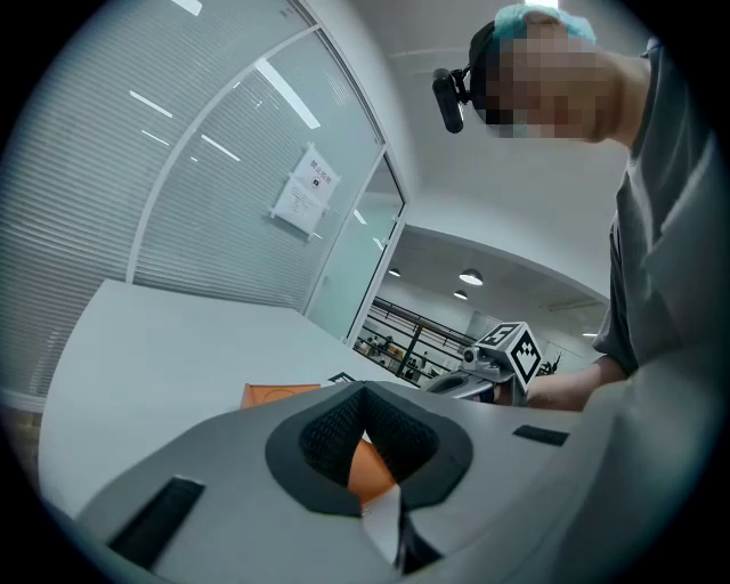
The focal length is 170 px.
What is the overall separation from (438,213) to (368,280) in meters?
1.300

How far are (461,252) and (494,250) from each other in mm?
3002

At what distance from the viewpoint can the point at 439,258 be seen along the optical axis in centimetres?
507.7

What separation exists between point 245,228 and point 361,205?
3.425 feet

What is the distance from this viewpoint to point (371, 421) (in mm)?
85

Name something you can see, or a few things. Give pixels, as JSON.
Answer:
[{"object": "box", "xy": [280, 395]}]

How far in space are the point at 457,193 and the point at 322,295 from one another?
224.7cm

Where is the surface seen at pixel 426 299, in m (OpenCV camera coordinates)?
(1.987, 0.236, 5.466)

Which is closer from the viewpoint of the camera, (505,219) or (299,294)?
(299,294)

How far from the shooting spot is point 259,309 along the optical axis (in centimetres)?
81.6

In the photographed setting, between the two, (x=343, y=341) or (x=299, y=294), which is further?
(x=343, y=341)

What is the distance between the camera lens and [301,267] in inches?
44.39

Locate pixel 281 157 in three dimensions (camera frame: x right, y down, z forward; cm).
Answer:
(-44.0, -70.2, 70.8)

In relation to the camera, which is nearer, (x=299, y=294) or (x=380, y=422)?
(x=380, y=422)

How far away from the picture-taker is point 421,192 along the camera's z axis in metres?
2.254

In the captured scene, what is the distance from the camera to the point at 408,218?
2.253 meters

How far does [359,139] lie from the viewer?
1056 millimetres

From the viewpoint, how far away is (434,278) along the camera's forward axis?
5279mm
